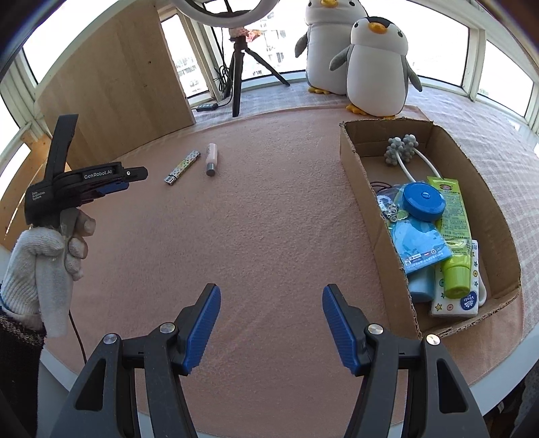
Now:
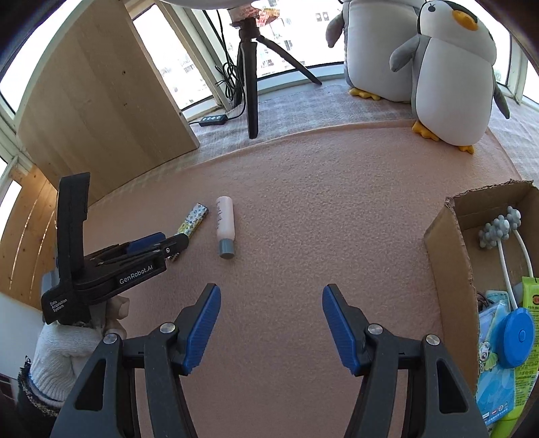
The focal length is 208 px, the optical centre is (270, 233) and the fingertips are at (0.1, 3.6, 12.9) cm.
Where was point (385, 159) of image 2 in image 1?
[321, 123]
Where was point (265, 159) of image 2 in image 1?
[242, 126]
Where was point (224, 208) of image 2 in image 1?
[212, 148]
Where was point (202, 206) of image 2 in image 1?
[196, 151]
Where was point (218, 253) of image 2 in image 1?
[204, 174]
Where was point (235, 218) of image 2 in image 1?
[218, 156]
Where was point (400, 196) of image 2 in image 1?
[327, 141]
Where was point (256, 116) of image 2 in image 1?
[238, 101]
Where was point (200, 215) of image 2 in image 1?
[195, 156]
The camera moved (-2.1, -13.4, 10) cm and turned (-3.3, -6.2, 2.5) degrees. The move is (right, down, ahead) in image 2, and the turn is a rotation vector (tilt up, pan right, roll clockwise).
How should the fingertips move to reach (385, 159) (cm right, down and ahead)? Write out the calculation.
In image 1: (321, 123)
Lens distortion: too large to triangulate
Estimated depth ≈ 21.1 cm
Right of the camera ≈ 13.9 cm
Down from the camera ≈ -9.0 cm
Offset = (right, down, depth) - fingertips = (13.9, -9.0, 21.1) - (0.1, 3.6, 12.9) = (13.8, -12.6, 8.2) cm
Is that point where the fingertips would close? no
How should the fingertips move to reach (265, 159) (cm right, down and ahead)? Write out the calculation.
In image 1: (242, 126)
Lens distortion: too large to triangulate
Estimated depth ≈ 26.8 cm
Right of the camera ≈ -0.6 cm
Down from the camera ≈ -10.1 cm
Offset = (right, down, depth) - fingertips = (-0.6, -10.1, 26.8) - (0.1, 3.6, 12.9) = (-0.7, -13.7, 13.9) cm
Is that point where the fingertips would close? no
